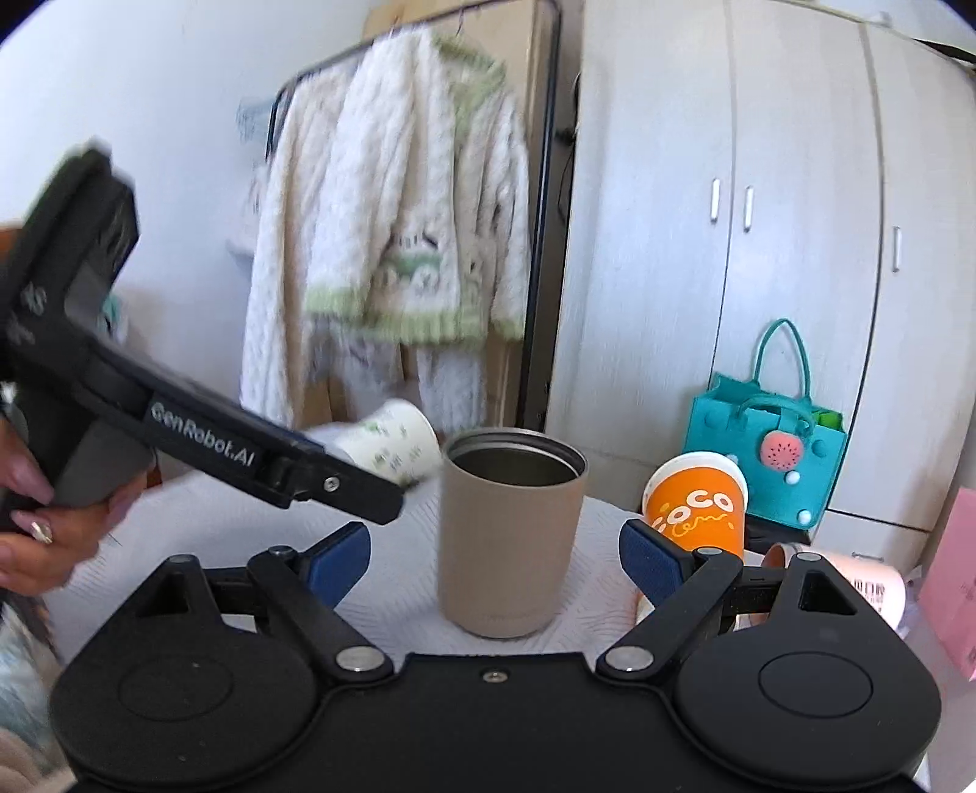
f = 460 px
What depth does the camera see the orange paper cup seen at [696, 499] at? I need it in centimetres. Roughly 27.4cm
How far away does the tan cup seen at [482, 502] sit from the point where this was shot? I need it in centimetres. Roughly 20.9cm
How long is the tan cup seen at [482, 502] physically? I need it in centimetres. Roughly 12.0cm
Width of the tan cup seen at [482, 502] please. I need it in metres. Roughly 0.070m
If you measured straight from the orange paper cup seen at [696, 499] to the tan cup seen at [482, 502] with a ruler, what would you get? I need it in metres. Roughly 0.152m
